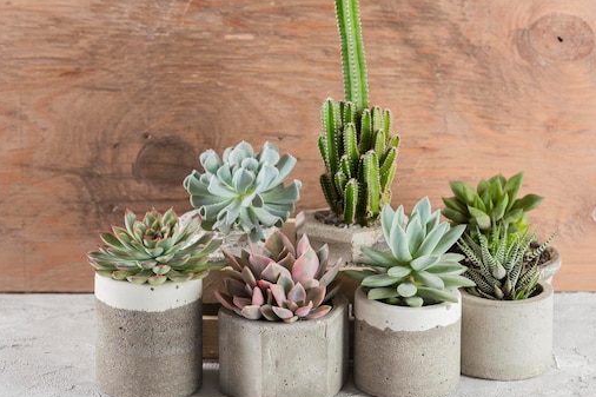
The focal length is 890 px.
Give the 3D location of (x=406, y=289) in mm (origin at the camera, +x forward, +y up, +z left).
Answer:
(853, -86, -104)

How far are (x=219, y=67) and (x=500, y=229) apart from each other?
42 centimetres

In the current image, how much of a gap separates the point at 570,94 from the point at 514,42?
0.10 m

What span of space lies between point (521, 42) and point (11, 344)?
730 mm

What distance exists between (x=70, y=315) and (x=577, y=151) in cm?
69

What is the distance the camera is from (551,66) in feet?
3.83

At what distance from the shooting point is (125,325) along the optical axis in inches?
33.7

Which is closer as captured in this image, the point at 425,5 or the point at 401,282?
the point at 401,282

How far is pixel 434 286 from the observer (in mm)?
863

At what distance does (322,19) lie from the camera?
115 cm

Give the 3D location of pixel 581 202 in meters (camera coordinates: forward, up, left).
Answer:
(1.20, 0.00, -0.38)

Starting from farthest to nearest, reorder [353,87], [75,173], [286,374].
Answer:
1. [75,173]
2. [353,87]
3. [286,374]

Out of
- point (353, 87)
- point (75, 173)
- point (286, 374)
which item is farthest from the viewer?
point (75, 173)

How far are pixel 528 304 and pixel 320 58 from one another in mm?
432

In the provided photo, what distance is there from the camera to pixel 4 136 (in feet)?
3.81

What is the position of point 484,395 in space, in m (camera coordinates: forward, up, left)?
(0.89, -0.20, -0.19)

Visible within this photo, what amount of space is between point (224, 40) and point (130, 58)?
4.9 inches

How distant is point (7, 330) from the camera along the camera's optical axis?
1054mm

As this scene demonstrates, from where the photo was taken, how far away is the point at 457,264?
0.86 meters

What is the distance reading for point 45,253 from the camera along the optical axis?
1.20 metres

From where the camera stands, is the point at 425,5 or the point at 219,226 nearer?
the point at 219,226

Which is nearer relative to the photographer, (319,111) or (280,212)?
(280,212)

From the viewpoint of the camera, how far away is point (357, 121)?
3.27 ft
